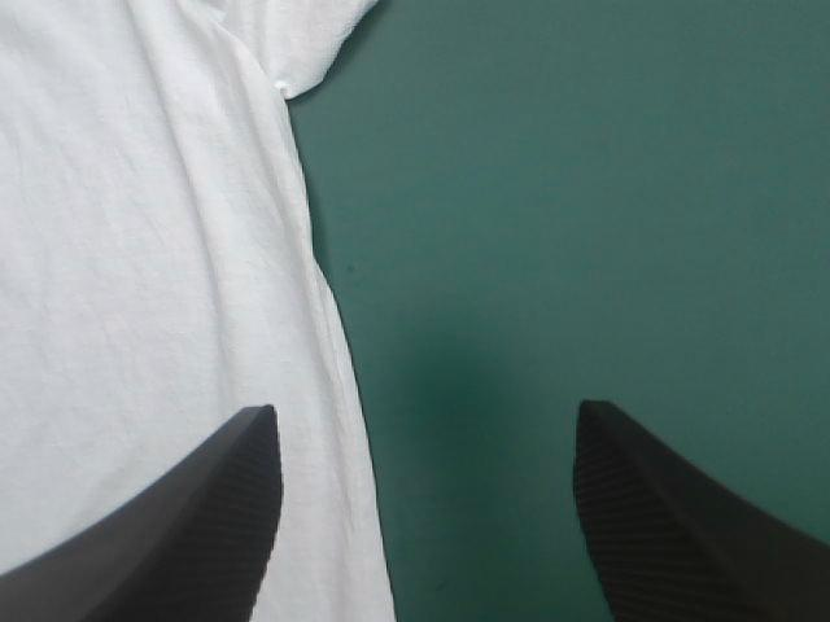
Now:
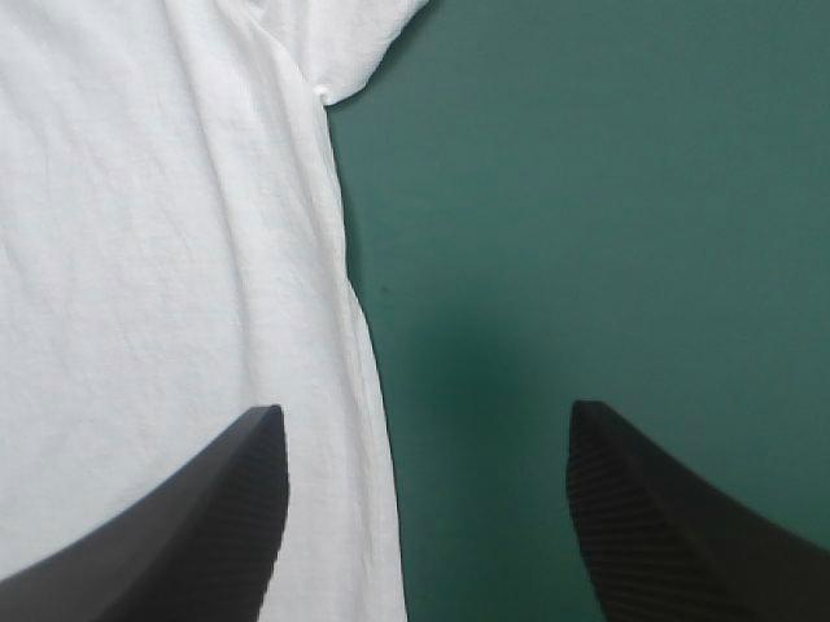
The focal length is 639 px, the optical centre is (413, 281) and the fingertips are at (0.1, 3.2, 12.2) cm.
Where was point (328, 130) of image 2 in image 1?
[290, 121]
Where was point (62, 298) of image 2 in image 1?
[39, 292]
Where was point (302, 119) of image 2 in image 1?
[265, 111]
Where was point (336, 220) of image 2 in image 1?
[300, 201]
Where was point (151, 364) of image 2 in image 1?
[128, 351]
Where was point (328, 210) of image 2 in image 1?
[293, 192]
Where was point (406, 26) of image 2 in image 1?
[359, 24]
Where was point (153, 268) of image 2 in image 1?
[127, 259]
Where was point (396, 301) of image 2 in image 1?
[361, 277]
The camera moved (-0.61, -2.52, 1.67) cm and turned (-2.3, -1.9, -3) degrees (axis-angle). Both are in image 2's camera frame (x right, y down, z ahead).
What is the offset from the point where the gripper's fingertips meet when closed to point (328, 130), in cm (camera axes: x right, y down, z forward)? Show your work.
In image 1: (290, 121)
Lens distortion: small
Corrected for the turn = (290, 121) rotated by (2.3, 1.9, 3) degrees = (320, 89)
Shift in y = 89 − 130 = -41 px
Pixels from centre = 89 − 281 = -192 px
Depth = (focal length × move down − pixels from centre × move ahead) ÷ shift = (639 × (-2.52) − (-192) × 1.67) ÷ (-41) = (-1610.28 − (-320.64)) ÷ (-41) = -1289.64 ÷ (-41) = 31.5 cm
Right of the camera = (x − centre x) × depth ÷ focal length = (328 − 413) × 31.5 ÷ 639 = -4.2 cm
Down from the camera = (y − centre y) × depth ÷ focal length = (130 − 281) × 31.5 ÷ 639 = -7.4 cm
Offset = (right, down, depth) − fingertips = (-4.2, -7.4, 31.5) − (0.1, 3.2, 12.2) = (-4.3, -10.6, 19.3) cm
Would the fingertips close on that exact spot? no
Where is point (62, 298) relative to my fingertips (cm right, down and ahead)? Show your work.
In image 1: (39, 292)
Lens distortion: small
Corrected for the turn = (39, 292) rotated by (2.3, 1.9, 3) degrees = (67, 248)
Shift in y = 248 − 298 = -50 px
Pixels from centre = 248 − 281 = -33 px
Depth = (focal length × move down − pixels from centre × move ahead) ÷ shift = (639 × (-2.52) − (-33) × 1.67) ÷ (-50) = (-1610.28 − (-55.11)) ÷ (-50) = -1555.17 ÷ (-50) = 31.1 cm
Right of the camera ≈ -16.9 cm
Down from the camera ≈ 0.8 cm
Offset = (right, down, depth) − fingertips = (-16.9, 0.8, 31.1) − (0.1, 3.2, 12.2) = (-17.0, -2.4, 18.9) cm
Would the fingertips close on that exact spot? no
